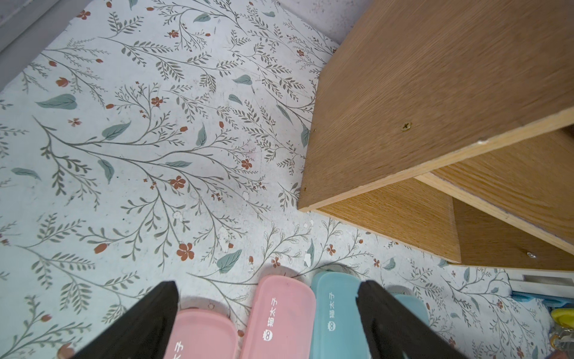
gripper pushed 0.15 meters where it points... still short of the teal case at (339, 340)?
No
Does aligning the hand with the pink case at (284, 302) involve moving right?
Yes
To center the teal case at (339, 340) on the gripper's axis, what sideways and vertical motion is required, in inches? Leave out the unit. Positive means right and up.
3.0, -6.9
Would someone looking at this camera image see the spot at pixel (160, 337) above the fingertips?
No
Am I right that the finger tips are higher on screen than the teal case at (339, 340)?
Yes
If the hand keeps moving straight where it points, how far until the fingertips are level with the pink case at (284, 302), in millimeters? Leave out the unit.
79
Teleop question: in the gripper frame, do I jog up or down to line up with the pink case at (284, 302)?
down
